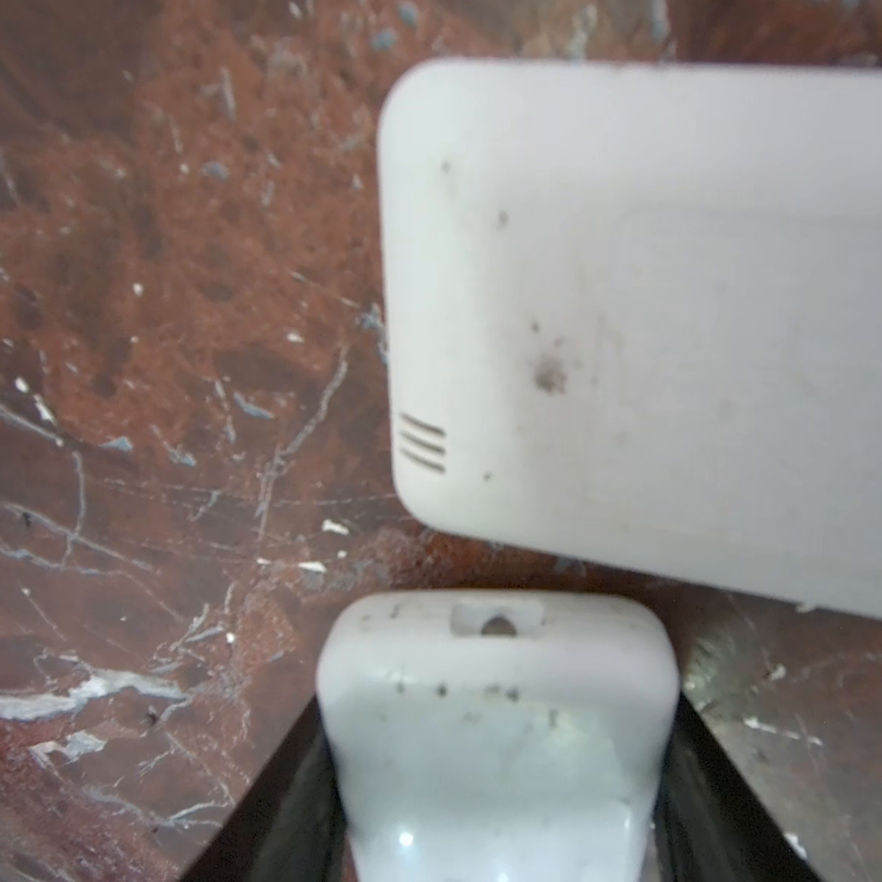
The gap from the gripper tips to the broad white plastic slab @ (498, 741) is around 21 millimeters.
